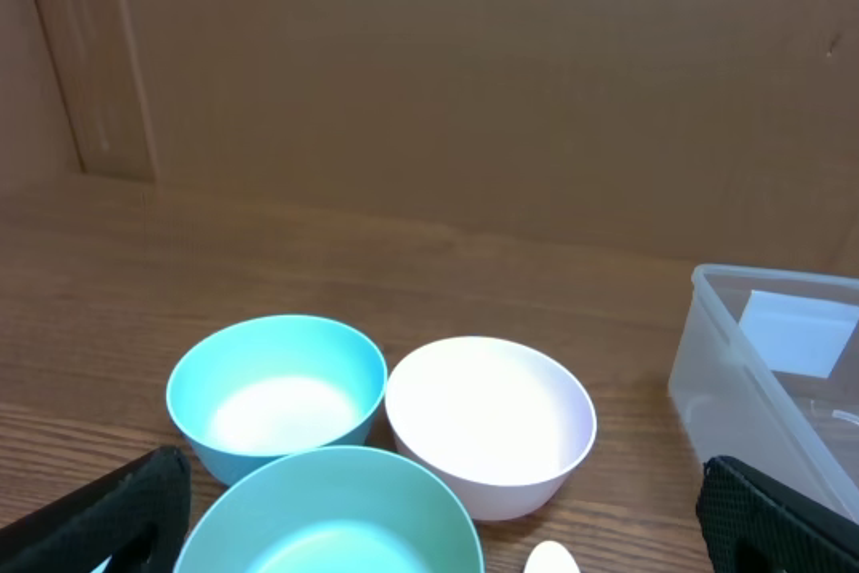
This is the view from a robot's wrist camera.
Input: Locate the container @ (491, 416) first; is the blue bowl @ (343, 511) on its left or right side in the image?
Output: left
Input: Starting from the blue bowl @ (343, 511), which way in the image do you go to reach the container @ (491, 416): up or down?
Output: up
